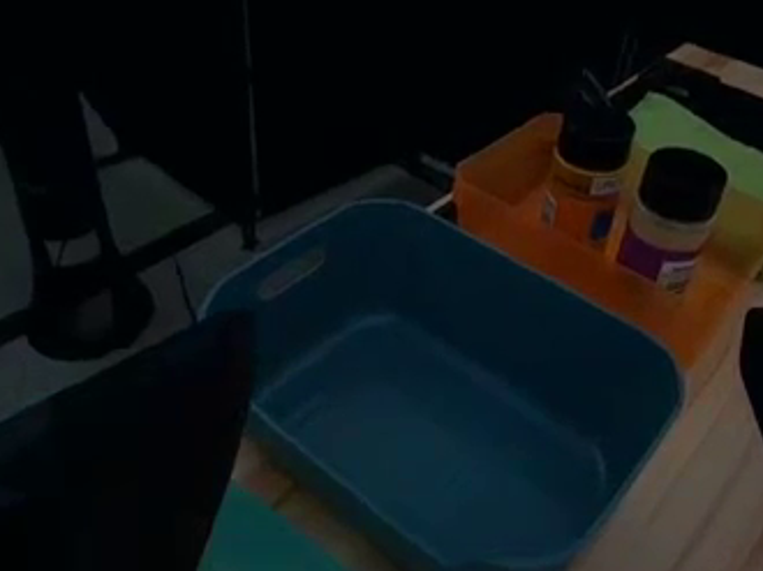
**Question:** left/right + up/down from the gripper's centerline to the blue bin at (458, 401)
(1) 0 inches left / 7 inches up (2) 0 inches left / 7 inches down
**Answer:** 2

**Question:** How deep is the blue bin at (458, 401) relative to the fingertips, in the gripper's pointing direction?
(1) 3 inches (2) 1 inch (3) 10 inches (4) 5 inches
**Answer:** 3

